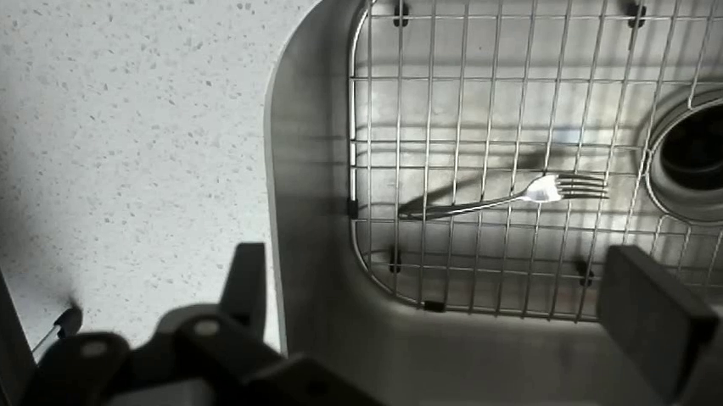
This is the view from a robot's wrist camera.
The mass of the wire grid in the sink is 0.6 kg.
**Question:** Report the depth value at pixel (86, 201).
**Answer:** The camera is 398mm from pixel (86, 201).

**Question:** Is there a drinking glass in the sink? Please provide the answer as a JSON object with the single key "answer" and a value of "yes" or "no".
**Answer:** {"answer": "no"}

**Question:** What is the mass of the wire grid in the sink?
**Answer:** The mass of the wire grid is 0.6 kg.

**Question:** between the fork at (527, 194) and pixel (85, 169) which is further from camera
**Answer:** The fork at (527, 194) is the farther one.

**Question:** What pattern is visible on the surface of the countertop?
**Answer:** The pale countertop is covered with small, darker speckles.

**Question:** What's the distance from my viewpoint to the drain at (714, 146)?
**Answer:** Close to 437mm.

**Question:** How far into the scene is pixel (495, 229), counting from the camera?
**Answer:** The depth is 478mm.

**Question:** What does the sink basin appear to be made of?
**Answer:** Stainless steel or similar metal

